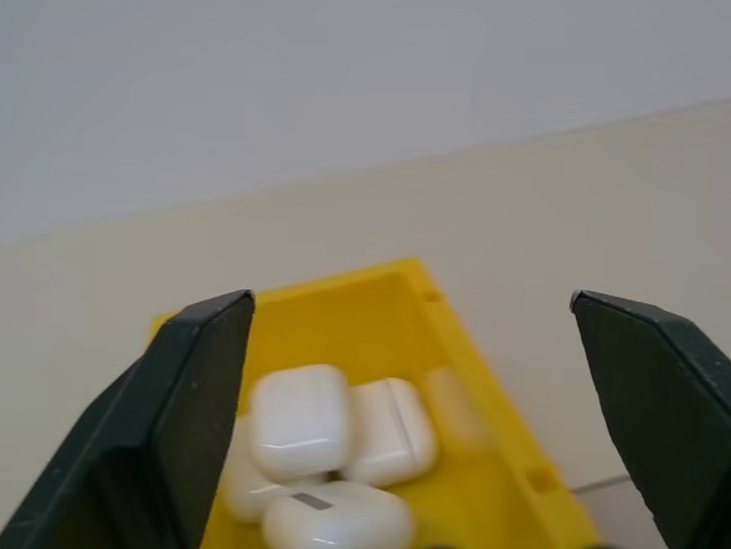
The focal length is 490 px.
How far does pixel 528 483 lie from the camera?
4.89 inches

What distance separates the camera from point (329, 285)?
0.668 feet

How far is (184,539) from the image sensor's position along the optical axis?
2.64 inches

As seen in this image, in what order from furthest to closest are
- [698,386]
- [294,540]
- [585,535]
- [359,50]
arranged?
1. [359,50]
2. [294,540]
3. [585,535]
4. [698,386]

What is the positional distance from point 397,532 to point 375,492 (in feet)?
0.052

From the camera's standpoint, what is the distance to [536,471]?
0.127 meters

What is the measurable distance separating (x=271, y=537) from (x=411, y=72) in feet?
1.344

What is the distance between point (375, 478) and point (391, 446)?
13 millimetres

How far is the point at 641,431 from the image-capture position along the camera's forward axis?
77 mm

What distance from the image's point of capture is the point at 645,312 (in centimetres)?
8.0

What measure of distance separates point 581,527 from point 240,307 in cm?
9.4

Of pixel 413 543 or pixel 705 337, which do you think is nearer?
pixel 705 337

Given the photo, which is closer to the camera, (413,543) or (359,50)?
(413,543)

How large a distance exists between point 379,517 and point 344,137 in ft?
1.220

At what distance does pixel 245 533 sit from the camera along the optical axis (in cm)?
18.5

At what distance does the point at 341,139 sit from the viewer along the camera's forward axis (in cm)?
47.0

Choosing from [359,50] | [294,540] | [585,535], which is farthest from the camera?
[359,50]

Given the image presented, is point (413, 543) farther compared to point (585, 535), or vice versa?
point (413, 543)

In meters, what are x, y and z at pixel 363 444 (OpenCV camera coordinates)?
(-0.001, 0.066, 0.188)

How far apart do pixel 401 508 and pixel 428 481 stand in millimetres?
24

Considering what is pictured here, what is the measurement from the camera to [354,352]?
0.217 m

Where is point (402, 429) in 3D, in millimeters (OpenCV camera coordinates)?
(15, 62, 195)

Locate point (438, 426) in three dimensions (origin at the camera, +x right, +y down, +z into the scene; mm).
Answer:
(30, 62, 196)
